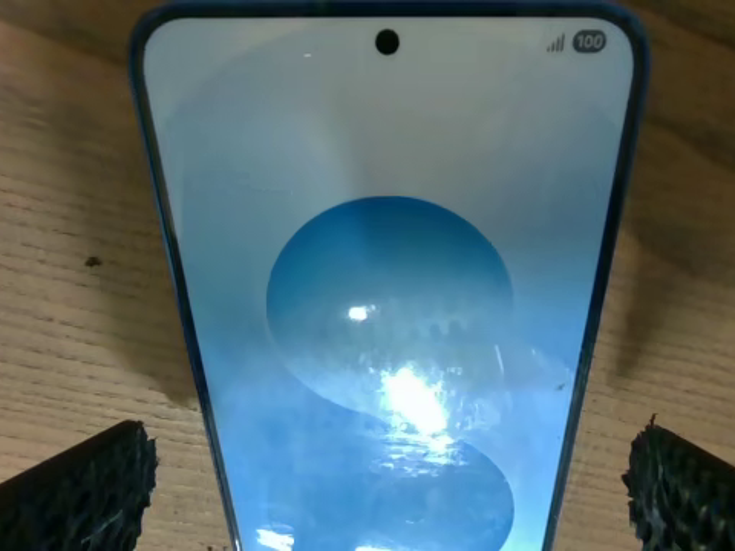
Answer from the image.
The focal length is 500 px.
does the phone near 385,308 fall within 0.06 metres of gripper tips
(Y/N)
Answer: Y
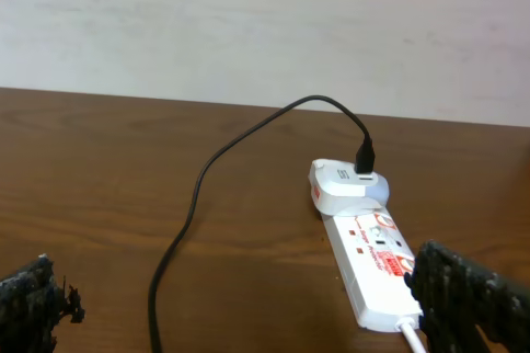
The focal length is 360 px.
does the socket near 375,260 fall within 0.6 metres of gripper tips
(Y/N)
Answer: Y
